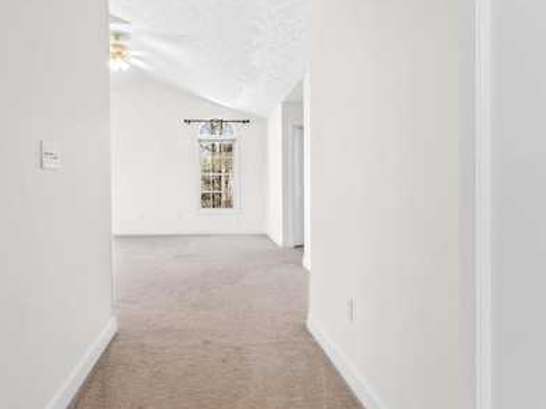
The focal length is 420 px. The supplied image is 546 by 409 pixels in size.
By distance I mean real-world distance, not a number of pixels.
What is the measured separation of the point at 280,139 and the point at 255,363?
205 inches

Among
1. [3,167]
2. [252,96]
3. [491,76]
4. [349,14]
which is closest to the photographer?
[491,76]

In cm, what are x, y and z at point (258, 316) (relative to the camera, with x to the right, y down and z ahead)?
(-12, 85, 319)

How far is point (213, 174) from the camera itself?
29.2 feet

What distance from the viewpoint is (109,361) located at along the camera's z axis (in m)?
2.27

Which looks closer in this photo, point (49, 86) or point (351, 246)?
point (49, 86)

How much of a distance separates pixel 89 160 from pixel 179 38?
3.27 m

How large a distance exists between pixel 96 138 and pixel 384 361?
6.09ft

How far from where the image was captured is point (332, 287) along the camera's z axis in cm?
243

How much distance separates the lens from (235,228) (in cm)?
888

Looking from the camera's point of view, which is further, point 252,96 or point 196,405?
point 252,96

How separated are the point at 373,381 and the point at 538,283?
4.51 ft

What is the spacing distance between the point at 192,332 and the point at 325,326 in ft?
2.95

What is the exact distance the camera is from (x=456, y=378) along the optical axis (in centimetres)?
125

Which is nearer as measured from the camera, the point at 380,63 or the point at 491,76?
the point at 491,76

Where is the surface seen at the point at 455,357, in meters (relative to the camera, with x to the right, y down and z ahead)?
(0.50, 0.43, 1.25)

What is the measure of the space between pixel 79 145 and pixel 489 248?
1.90 m

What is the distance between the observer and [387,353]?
171 centimetres

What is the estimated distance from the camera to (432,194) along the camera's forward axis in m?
1.36

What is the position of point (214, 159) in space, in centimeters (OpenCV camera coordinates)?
(-126, -95, 887)

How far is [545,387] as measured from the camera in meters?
0.63

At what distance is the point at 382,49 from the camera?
1.71 metres

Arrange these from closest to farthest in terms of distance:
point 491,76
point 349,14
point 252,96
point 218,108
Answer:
point 491,76 < point 349,14 < point 252,96 < point 218,108
